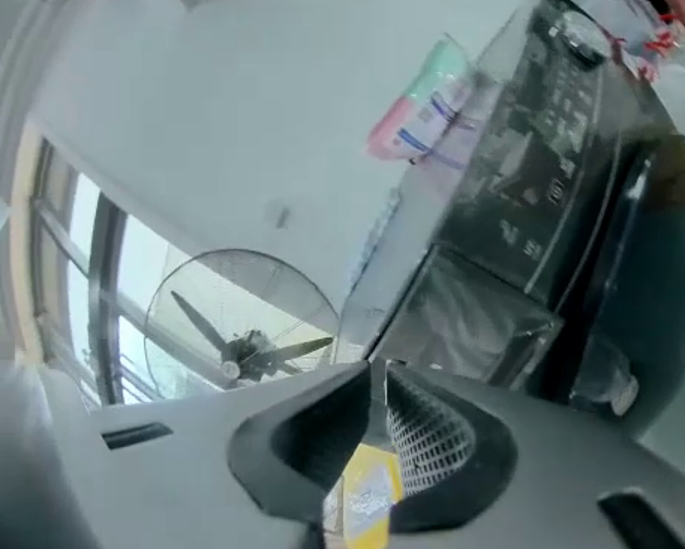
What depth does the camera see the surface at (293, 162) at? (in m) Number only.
0.863
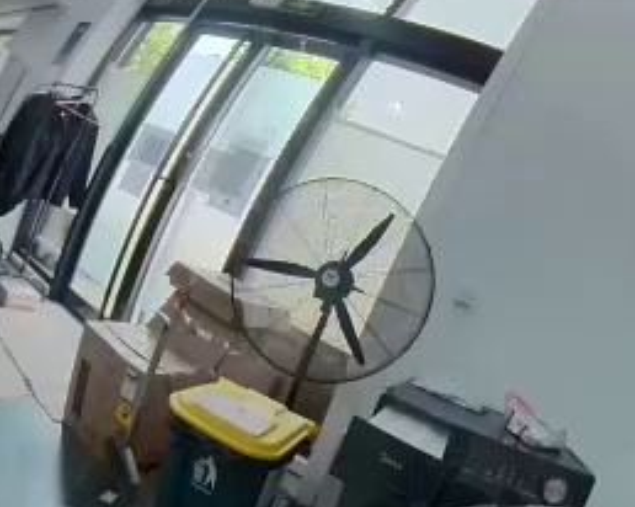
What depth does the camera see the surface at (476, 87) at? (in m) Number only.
2.148
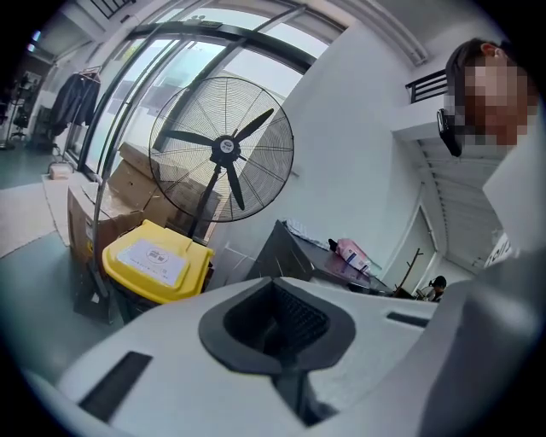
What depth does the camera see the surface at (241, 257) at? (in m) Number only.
0.843
